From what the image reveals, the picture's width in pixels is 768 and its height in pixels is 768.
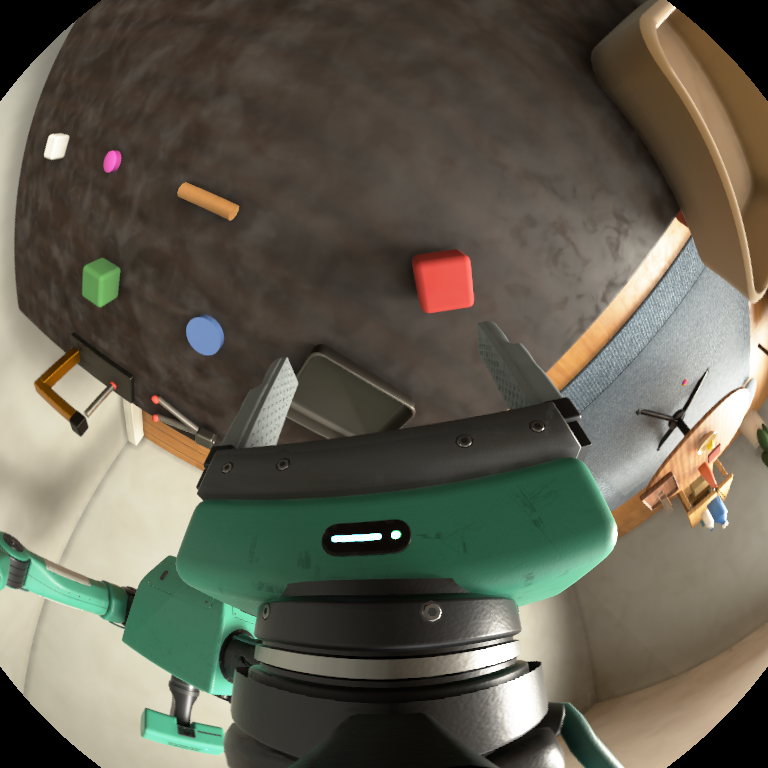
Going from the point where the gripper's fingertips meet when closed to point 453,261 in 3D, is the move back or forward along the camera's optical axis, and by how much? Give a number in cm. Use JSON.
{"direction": "forward", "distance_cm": 3.7}

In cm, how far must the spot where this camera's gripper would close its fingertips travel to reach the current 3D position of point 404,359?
13.5

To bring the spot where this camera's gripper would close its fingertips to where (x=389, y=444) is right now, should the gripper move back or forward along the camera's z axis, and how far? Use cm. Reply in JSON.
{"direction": "back", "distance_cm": 8.8}

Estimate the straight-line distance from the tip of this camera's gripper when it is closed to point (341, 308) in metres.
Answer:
0.12

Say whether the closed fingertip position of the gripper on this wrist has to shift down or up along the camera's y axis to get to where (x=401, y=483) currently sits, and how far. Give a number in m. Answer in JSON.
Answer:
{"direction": "down", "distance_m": 0.041}

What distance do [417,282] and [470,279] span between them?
0.139 feet

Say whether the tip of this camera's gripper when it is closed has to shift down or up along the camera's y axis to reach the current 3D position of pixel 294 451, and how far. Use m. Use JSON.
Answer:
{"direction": "down", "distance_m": 0.037}

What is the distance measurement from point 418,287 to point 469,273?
0.138 feet

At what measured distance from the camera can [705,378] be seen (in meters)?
1.21

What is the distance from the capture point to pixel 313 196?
0.20 metres

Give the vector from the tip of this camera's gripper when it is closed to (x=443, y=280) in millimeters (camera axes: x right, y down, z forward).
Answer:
(47, -63, 46)

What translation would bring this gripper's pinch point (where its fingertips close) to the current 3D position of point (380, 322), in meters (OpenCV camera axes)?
(-0.003, -0.042, 0.109)

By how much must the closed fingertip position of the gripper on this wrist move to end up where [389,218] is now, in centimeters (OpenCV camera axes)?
(0.5, -12.2, 5.1)

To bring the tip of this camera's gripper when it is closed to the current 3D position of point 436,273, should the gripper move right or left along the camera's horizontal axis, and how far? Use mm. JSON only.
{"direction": "right", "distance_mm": 41}

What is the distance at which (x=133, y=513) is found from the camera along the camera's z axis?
4.137 ft

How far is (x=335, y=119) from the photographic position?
16.1 cm

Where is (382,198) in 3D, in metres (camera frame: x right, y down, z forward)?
(-0.001, -0.154, 0.204)

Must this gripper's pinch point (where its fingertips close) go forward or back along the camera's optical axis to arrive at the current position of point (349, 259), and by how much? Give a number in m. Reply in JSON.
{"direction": "forward", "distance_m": 0.073}

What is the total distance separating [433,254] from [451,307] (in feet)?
0.15

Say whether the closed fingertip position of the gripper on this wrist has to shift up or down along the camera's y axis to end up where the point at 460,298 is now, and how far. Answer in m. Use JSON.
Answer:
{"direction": "up", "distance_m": 0.051}
